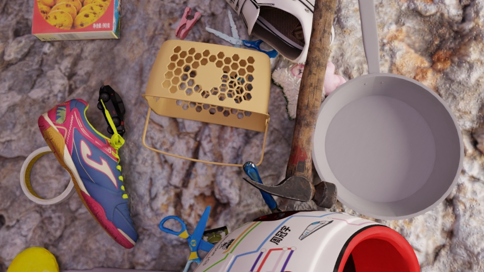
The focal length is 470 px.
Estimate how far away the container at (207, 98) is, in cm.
70.3
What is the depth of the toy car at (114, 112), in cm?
76.4
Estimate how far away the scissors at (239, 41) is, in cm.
78.1
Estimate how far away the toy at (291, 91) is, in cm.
74.4
